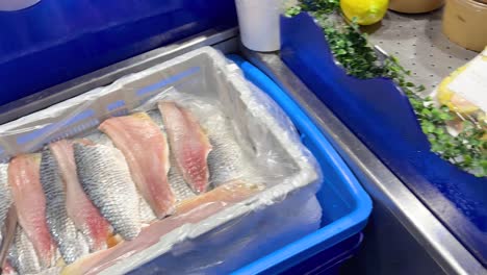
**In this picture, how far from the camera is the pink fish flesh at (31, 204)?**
1.3 metres or so.

